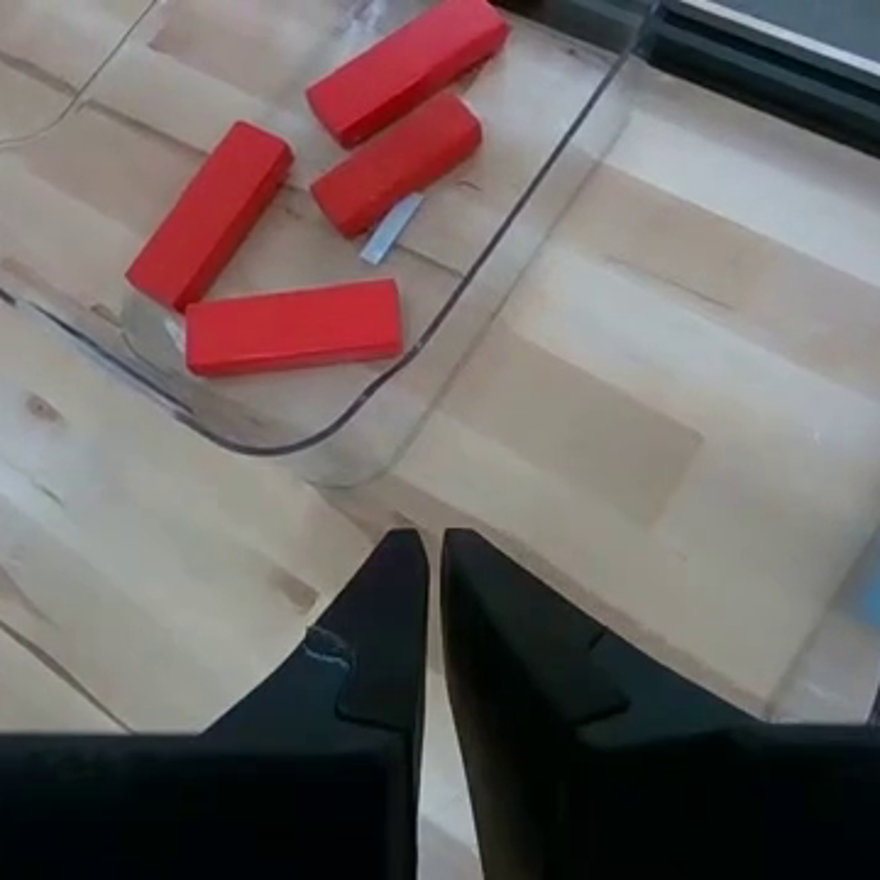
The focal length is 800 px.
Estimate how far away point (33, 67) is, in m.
0.413
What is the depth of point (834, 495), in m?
0.293
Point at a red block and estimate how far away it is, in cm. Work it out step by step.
Pixel: (223, 199)
Edge pixels: (155, 298), (271, 135)
Size in pixels = sqrt((271 - 155)^2 + (298 - 135)^2) = 200 px
Real size ≈ 8.9 cm
Depth = focal length * real size / size in pixels = 800 * 8.9 / 200 = 35.6 cm
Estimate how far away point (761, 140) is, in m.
0.334
